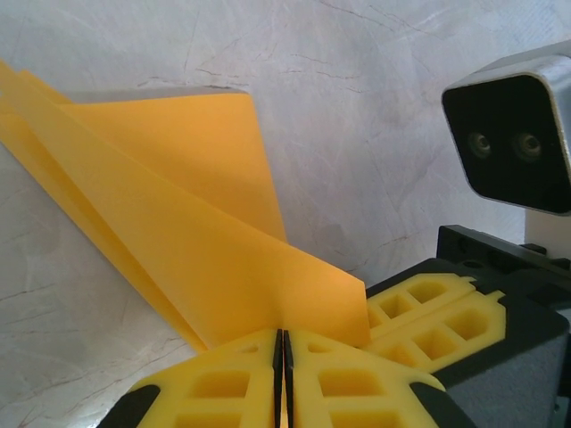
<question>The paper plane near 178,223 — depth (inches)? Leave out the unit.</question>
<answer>3.3</answer>
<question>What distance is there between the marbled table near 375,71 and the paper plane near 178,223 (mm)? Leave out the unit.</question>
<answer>137</answer>
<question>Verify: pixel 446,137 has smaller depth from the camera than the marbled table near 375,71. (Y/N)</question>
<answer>N</answer>
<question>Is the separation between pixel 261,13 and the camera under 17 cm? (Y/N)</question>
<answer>Y</answer>
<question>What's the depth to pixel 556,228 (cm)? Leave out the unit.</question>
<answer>12.0</answer>
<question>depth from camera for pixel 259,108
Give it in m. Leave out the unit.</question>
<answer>0.130</answer>
